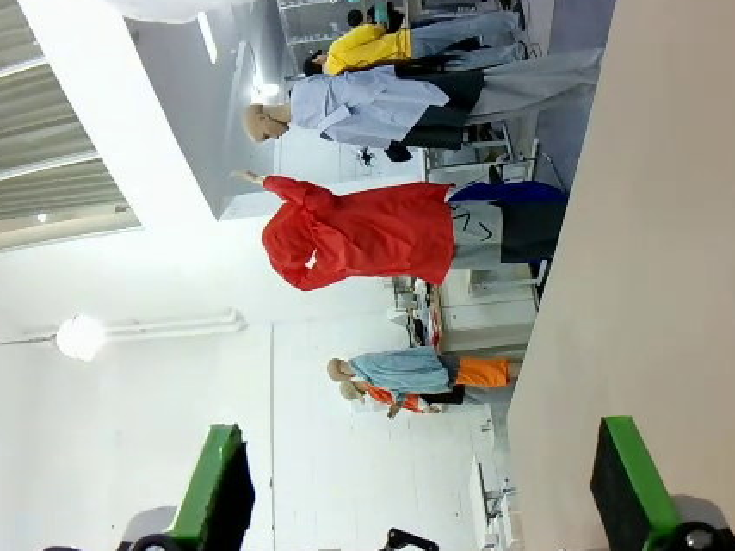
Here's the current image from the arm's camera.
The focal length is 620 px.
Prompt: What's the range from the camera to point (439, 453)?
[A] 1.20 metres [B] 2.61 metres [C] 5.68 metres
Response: C

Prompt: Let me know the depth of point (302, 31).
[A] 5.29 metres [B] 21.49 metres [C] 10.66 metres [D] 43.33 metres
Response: A

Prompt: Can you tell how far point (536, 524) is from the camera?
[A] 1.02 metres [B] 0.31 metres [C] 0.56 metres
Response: A

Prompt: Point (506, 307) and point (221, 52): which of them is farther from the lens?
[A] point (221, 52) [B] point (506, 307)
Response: B

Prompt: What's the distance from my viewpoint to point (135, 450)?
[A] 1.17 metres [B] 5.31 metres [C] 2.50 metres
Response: B

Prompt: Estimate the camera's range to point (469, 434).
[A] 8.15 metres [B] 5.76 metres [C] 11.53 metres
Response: B

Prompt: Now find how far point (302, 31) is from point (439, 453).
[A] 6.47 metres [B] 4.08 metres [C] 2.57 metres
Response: B

